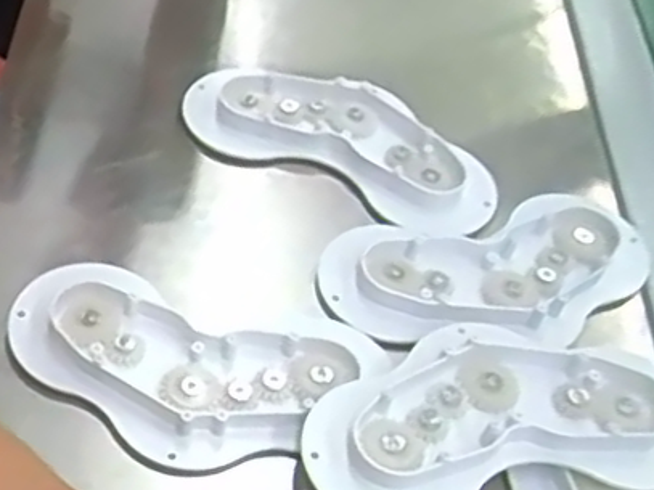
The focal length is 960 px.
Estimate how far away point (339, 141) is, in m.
0.442
